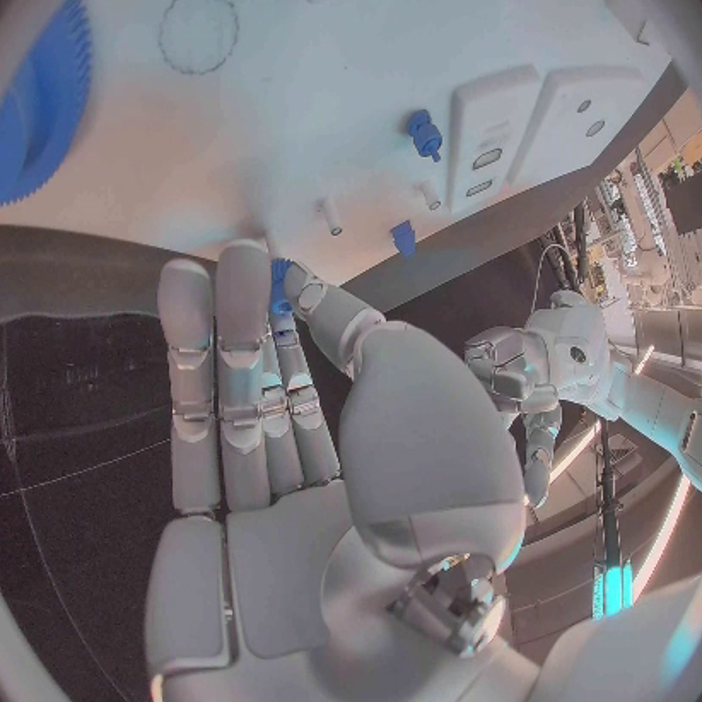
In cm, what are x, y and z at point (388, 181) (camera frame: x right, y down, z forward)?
(2.5, -8.9, 13.6)

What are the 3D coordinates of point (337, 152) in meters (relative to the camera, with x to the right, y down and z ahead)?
(-0.006, -0.080, 0.099)

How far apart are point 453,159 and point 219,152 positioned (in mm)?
137

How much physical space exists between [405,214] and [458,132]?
87mm

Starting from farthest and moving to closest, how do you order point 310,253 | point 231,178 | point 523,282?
point 523,282 → point 310,253 → point 231,178

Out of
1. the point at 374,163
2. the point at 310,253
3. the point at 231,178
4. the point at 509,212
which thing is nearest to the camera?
the point at 231,178

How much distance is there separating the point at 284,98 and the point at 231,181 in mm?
41

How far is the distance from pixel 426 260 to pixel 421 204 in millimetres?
173

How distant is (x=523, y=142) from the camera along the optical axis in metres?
0.114

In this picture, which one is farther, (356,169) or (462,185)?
(462,185)

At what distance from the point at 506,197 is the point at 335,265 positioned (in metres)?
0.209

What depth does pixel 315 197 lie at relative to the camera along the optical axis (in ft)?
0.409

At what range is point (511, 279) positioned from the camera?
0.625 m

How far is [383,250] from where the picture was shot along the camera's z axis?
24.3 centimetres

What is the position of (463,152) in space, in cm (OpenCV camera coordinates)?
(7.1, -9.9, 11.4)

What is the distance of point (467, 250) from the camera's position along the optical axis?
0.362 meters

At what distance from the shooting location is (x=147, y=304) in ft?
0.453

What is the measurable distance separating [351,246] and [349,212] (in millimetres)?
52

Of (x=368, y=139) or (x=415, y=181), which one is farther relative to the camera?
(x=415, y=181)

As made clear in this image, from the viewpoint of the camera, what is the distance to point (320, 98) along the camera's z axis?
0.069 metres

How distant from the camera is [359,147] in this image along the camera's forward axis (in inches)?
3.96

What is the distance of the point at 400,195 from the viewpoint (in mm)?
155

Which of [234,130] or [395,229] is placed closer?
[234,130]
